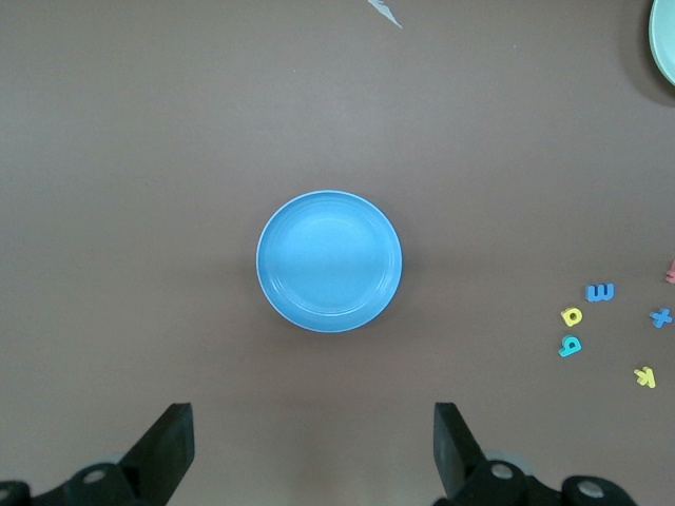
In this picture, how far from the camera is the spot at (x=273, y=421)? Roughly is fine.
62 centimetres

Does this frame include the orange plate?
no

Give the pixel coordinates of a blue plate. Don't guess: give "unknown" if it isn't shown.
(x=329, y=261)

